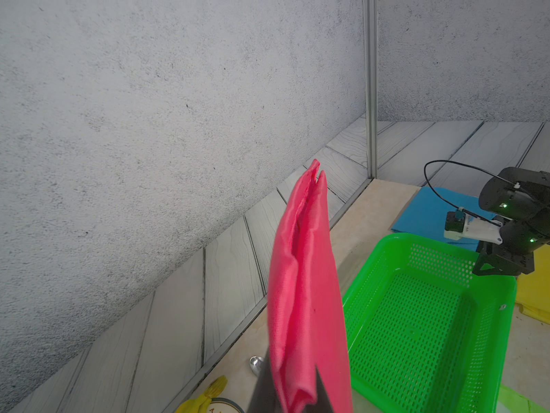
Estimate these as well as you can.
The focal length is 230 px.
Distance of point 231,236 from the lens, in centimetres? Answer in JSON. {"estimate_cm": 54.5}
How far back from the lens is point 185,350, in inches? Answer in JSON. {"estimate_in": 19.8}
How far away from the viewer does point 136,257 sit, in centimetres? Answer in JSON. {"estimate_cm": 42.2}
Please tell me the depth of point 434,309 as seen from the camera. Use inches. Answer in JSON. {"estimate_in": 19.5}
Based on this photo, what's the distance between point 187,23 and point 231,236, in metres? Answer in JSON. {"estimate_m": 0.379}
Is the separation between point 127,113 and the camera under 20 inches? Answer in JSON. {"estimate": true}
